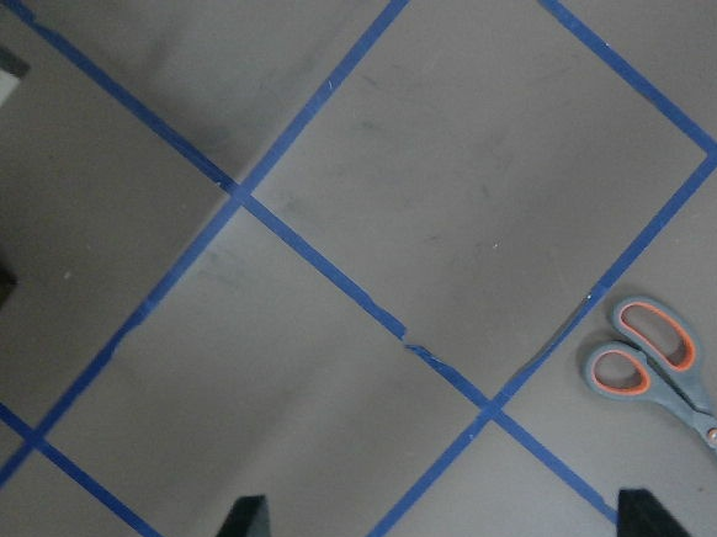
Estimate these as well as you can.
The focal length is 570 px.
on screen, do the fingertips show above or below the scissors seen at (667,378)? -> below
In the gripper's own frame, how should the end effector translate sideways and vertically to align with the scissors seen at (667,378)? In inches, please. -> right by 7, down by 1
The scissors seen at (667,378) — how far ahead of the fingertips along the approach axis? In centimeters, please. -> 25
